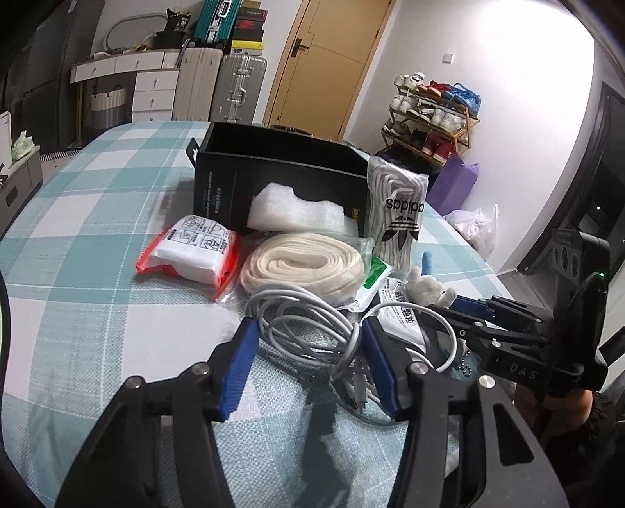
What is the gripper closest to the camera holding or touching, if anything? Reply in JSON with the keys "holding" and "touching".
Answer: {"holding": "grey-white cable", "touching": ["grey-white cable"]}
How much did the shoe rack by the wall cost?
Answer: The photo can't tell us what the shoe rack cost.
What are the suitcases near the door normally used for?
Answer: They are normally used for carrying clothes and belongings when travelling.
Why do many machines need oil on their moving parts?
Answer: Oil reduces friction between the parts, so they wear less and run more smoothly.
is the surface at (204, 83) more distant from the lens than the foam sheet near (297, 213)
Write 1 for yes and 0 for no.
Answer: 1
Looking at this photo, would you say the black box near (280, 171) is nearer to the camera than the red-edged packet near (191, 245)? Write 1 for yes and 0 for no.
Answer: 0
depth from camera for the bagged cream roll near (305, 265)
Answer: About 15.5 cm.
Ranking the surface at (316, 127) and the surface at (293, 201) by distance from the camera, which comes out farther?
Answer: The surface at (316, 127).
